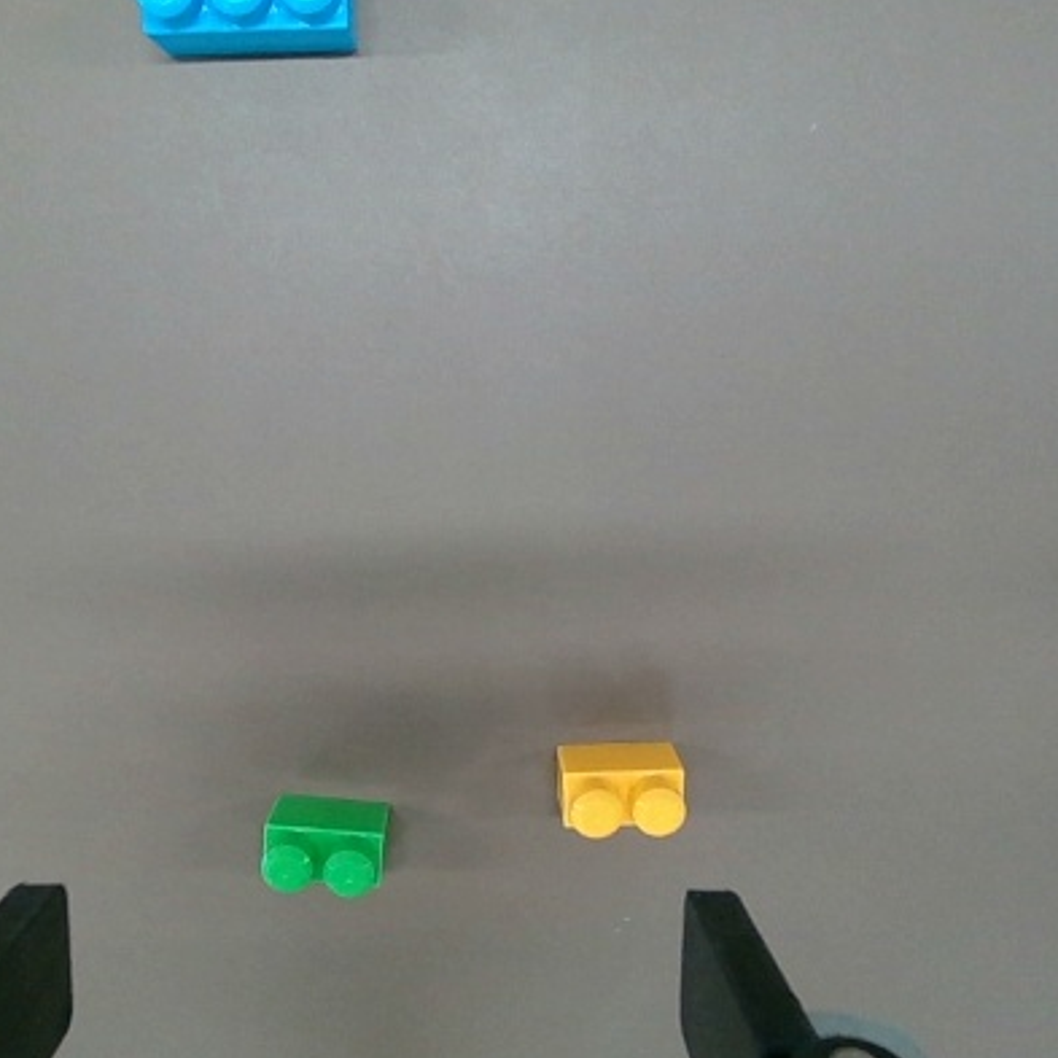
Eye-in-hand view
Q1. Which way should the green brick located at 327,843 slide to reach the nearer side edge of the photo, left or right?
A1. left

Q2. With image x growing to the right, if the target is the yellow block located at 620,787 and the gripper is at the green brick located at 327,843, is the error (target x minus gripper x) positive or negative?
A2. positive

